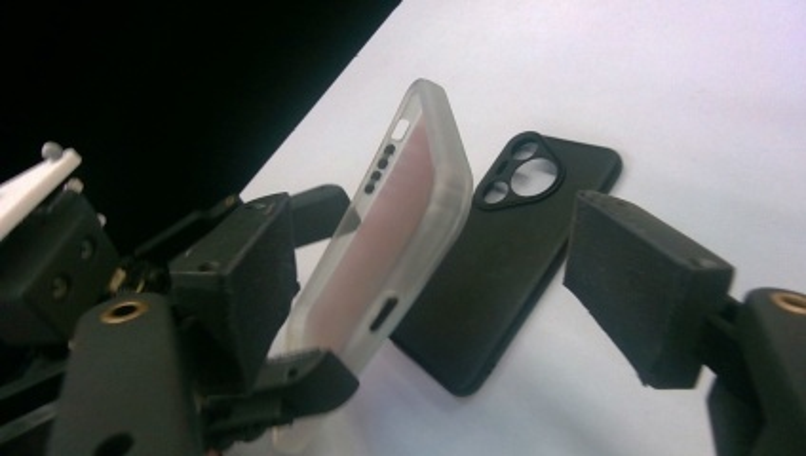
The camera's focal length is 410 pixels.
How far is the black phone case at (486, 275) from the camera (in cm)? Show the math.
Actual span ≈ 16.1 cm
Edge pixels: (426, 369), (573, 142)
Span in the image = √((573 - 426)² + (369 - 142)²) = 270 px
Depth = focal length × actual span / span in the image = 410 × 16.1 / 270 = 24.4 cm
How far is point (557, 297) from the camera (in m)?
0.218
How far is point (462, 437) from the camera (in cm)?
20.8
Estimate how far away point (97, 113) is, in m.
0.604
